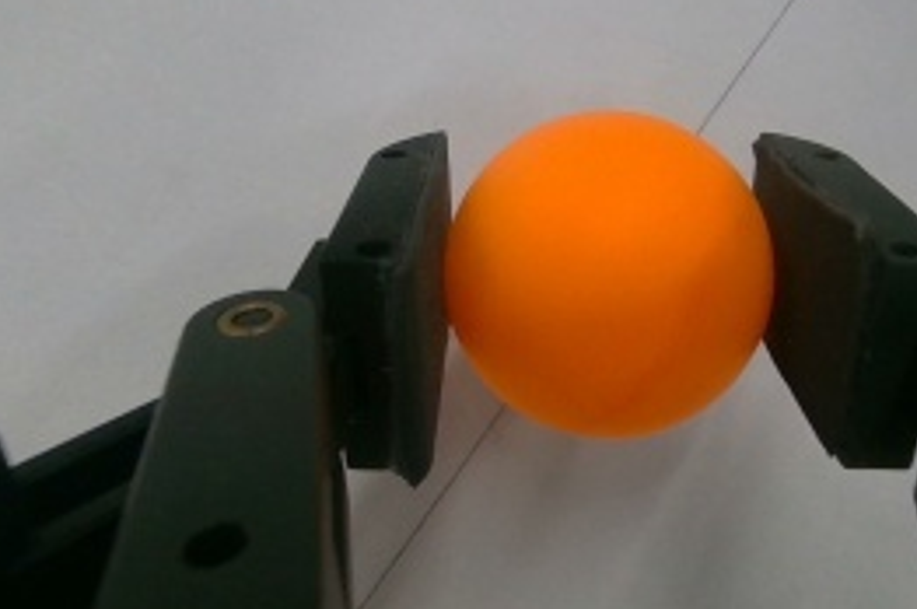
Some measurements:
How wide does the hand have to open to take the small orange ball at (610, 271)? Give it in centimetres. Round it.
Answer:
4 centimeters.
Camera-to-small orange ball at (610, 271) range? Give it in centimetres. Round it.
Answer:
8 centimeters.
